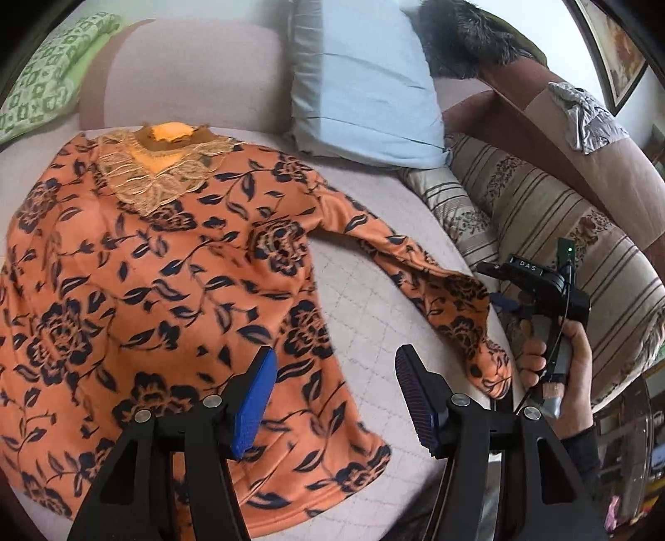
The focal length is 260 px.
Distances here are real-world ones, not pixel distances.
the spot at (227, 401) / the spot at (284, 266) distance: 20 centimeters
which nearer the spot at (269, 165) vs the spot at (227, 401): The spot at (227, 401)
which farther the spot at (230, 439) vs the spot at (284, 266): The spot at (284, 266)
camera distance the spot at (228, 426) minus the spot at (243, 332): -14 centimeters
